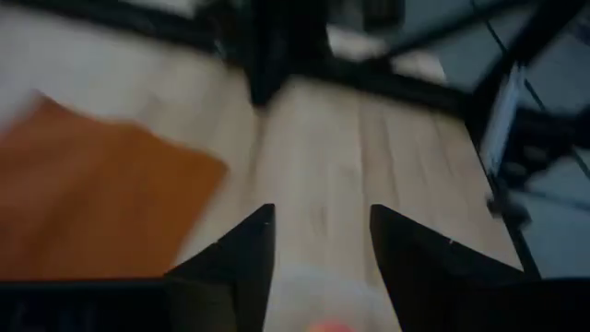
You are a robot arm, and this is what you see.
Prompt: Ignoring left-right and up-down, how far ahead of the fingers along the gripper's pointing direction is the orange cloth at 107,190 (centimeters)?
Response: 15.7 centimeters

Prompt: In image terms, is the orange cloth at 107,190 left of the end effector?
Response: Yep

